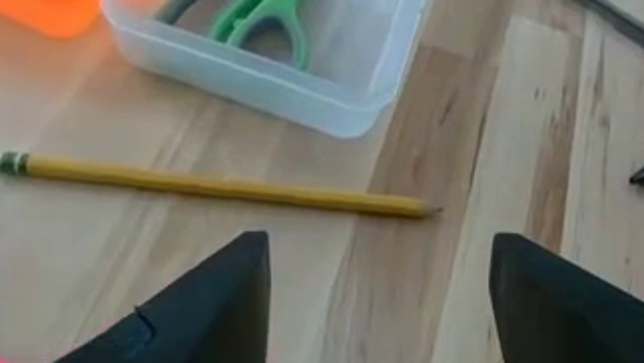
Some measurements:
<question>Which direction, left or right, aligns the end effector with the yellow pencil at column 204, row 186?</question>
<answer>Left.</answer>
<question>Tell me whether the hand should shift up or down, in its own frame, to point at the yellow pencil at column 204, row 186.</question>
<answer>Down.</answer>
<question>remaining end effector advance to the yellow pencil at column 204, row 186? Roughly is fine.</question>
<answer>Approx. 15 centimetres.</answer>
